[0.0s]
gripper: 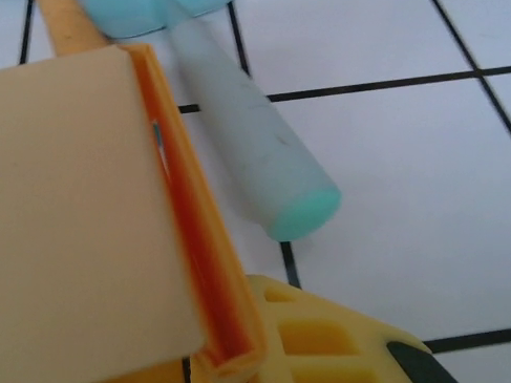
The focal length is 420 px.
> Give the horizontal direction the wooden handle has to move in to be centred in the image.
right
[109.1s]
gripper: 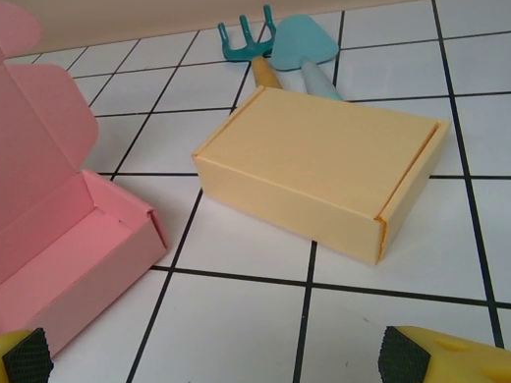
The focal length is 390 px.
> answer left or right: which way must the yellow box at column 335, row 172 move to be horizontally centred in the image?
left
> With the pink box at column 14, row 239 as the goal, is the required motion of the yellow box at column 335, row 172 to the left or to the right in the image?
left
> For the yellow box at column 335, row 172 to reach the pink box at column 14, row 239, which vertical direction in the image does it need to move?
down
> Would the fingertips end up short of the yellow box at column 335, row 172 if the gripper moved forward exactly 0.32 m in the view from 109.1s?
nope
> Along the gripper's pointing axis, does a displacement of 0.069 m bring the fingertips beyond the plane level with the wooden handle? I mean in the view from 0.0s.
nope
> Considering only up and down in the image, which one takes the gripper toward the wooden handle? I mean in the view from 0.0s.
up
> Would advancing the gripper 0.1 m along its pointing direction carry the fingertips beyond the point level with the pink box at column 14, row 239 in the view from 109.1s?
nope
